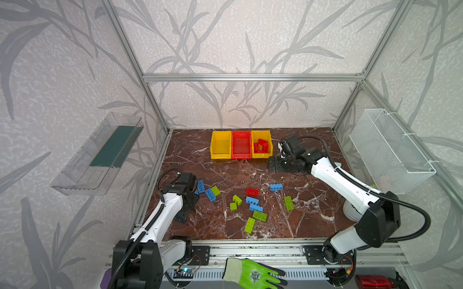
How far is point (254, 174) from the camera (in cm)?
100.8
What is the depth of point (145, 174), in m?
1.02
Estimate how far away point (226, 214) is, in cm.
86.5
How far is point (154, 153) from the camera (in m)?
1.13
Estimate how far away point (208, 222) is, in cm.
84.1
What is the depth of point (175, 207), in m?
0.55
